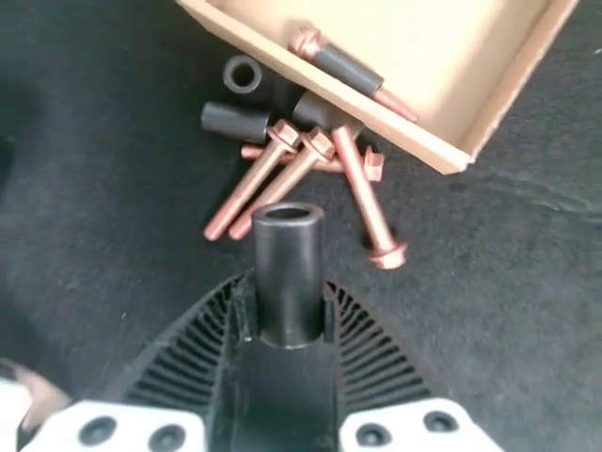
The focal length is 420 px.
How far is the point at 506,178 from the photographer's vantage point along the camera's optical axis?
0.223 meters

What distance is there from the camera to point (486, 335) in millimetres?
228

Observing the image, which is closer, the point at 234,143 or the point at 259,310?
the point at 259,310

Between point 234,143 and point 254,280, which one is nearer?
point 254,280

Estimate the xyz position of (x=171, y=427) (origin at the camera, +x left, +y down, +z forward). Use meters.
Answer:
(0.024, 0.035, 0.074)

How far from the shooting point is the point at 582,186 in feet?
0.720

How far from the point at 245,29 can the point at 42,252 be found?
0.175 metres

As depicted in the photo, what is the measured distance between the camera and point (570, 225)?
221 mm

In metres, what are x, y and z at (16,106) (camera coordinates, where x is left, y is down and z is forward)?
(0.173, -0.070, 0.248)

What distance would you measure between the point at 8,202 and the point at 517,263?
29.1cm

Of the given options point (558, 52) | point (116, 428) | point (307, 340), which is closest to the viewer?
point (116, 428)

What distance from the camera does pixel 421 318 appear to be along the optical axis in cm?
23.1

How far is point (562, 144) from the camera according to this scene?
0.721ft

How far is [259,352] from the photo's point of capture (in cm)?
24.2

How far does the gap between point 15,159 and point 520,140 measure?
0.284 meters

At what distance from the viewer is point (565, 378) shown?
0.737ft

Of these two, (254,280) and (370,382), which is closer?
(370,382)

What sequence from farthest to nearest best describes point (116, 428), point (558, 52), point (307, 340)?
point (558, 52) > point (307, 340) > point (116, 428)

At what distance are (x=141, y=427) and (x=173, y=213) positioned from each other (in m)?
0.181

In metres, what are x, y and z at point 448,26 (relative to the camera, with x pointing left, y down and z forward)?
(-0.071, -0.103, 0.221)

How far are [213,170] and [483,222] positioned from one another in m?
0.149

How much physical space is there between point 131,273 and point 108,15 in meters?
0.147

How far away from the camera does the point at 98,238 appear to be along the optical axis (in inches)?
9.70
